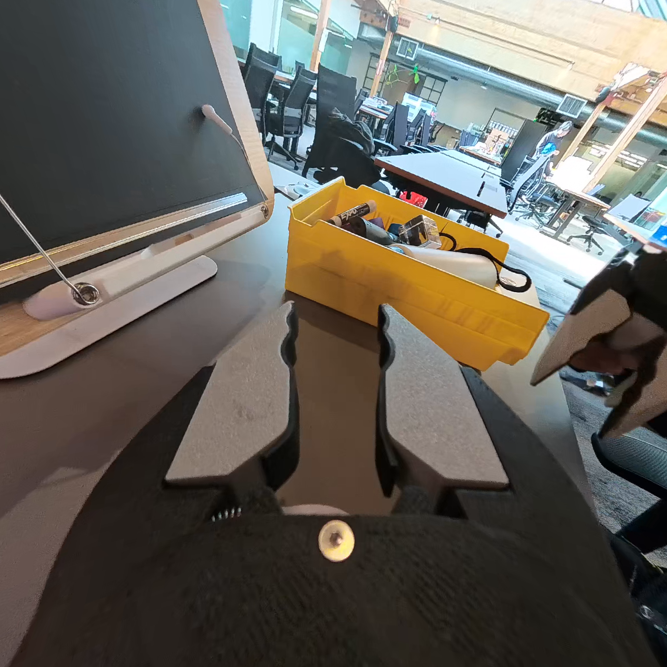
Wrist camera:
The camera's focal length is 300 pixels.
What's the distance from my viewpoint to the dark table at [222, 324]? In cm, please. That's 29.6 cm.
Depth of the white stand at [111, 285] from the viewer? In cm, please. Maybe 16.3 cm.
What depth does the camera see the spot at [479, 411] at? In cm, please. The spot at [479, 411] sits about 7.7 cm away.
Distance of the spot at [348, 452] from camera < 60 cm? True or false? True
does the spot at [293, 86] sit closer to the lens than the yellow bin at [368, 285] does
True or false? False
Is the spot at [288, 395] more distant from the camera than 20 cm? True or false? False
